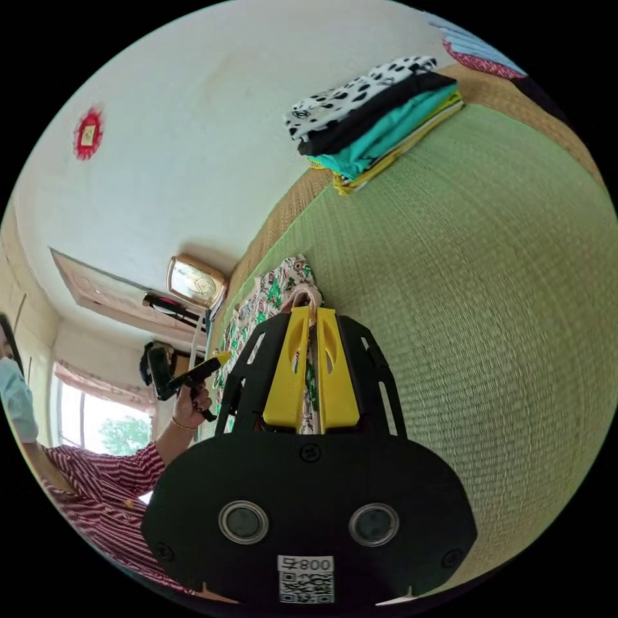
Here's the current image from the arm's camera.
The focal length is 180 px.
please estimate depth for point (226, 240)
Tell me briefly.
Estimated at 82.8 centimeters.

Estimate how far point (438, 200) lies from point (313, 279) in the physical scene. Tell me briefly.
Straight line: 22.8 centimeters.

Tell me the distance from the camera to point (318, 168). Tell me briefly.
Roughly 46.7 centimeters.

